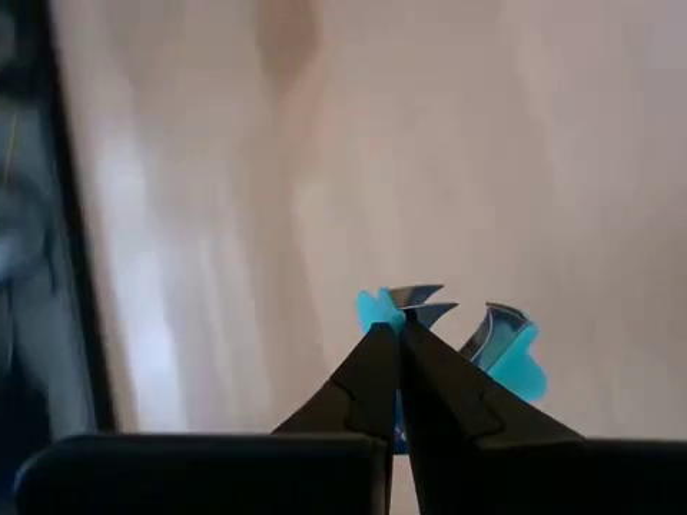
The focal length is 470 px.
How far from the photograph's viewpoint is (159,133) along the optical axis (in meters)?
0.356

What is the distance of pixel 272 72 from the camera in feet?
0.942

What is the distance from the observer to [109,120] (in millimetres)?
395

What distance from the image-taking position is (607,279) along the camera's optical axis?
18.6cm

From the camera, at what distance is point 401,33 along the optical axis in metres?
0.236

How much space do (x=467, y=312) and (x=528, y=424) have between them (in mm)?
163

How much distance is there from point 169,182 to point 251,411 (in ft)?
0.586

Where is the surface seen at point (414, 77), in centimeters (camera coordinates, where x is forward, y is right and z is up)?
(23.3, 3.6, 9.0)

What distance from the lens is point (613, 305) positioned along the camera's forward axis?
0.606 ft

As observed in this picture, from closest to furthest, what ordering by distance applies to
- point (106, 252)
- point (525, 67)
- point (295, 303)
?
point (525, 67), point (295, 303), point (106, 252)

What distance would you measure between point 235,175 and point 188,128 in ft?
0.202

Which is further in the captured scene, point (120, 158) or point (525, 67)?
point (120, 158)

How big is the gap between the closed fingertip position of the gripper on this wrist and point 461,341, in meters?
0.123

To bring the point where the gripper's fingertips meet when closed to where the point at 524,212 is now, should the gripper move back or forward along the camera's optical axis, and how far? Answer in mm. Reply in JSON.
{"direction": "forward", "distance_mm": 95}

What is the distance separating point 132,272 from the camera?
0.381 m

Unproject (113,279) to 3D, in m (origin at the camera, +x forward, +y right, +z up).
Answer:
(0.398, -0.197, -0.019)

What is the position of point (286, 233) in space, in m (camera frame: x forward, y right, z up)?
(0.285, -0.035, 0.014)

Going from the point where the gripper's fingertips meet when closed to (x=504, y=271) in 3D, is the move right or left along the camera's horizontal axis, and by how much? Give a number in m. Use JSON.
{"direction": "right", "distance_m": 0.061}

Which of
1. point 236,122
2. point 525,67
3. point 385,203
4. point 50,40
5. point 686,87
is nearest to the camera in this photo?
point 686,87

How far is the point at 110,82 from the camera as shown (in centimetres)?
39.3

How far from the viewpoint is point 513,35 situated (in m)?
0.205

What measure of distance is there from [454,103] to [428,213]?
0.177ft

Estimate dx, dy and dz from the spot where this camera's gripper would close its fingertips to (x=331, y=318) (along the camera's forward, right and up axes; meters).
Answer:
(0.157, -0.019, -0.015)

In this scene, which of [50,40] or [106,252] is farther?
[50,40]

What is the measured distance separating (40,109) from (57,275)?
156 mm

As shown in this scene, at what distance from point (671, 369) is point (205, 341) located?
274mm
